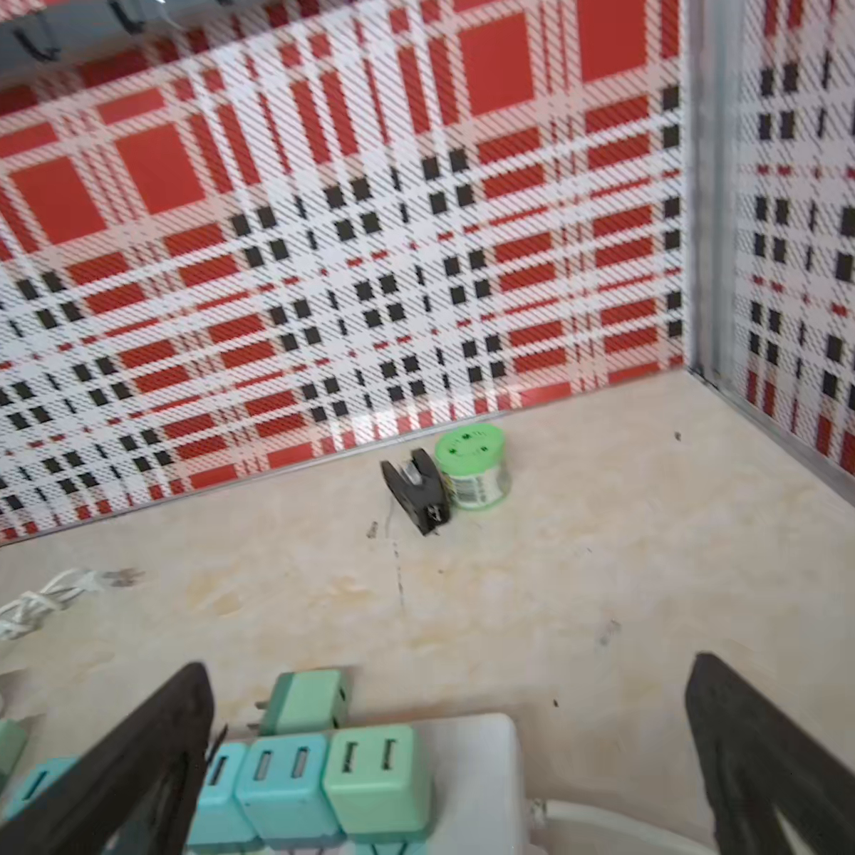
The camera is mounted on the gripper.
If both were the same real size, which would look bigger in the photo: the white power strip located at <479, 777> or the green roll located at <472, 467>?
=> The white power strip.
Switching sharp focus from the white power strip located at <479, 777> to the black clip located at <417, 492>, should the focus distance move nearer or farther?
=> Farther.
